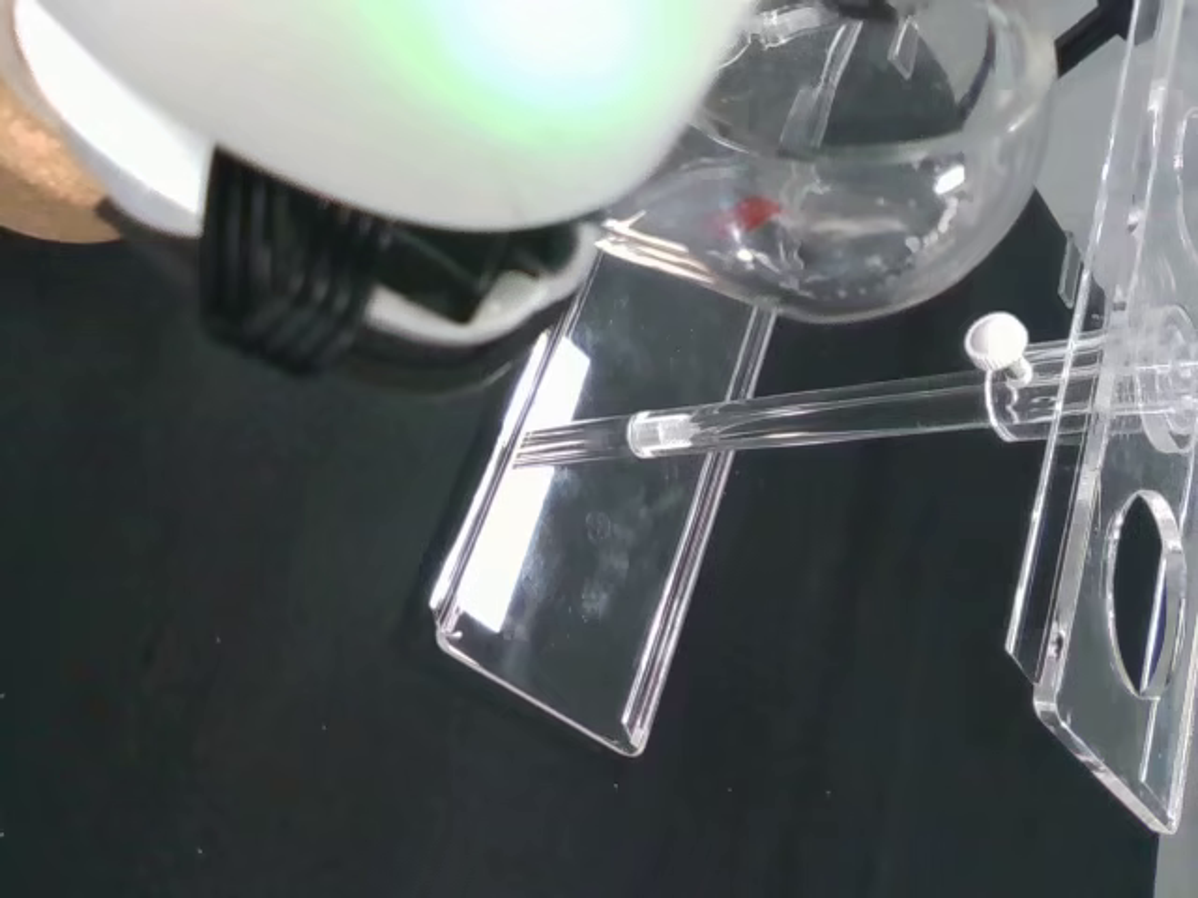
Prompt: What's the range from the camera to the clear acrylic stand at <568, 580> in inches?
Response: The depth is 14.5 inches.

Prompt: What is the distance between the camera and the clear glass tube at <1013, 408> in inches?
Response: The camera is 11.1 inches from the clear glass tube at <1013, 408>.

